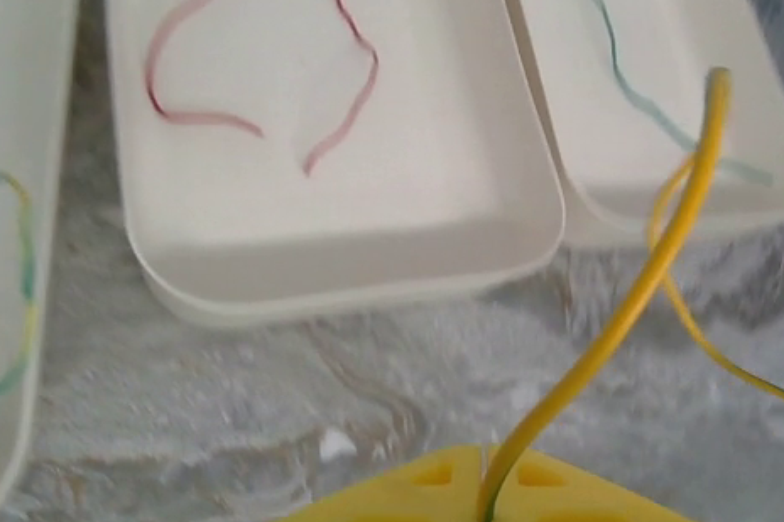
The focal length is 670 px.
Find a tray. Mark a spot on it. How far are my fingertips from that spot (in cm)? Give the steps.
Where the fingertips would meet: pixel (482, 483), depth ~ 9.3 cm
Tray: pixel (436, 200), depth ~ 47.8 cm
Ahead = object depth - fingertip depth = 47.8 - 9.3 = 38.5 cm
Right of the fingertips ~ -2.7 cm
Down from the fingertips ~ -5.9 cm
Distance = sqrt(ahead**2 + right**2 + down**2) = sqrt(38.5**2 + (-2.7)**2 + (-5.9)**2) = 39.0 cm
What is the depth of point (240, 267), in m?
0.40
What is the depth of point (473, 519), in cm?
7.0
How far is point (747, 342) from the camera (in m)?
0.56
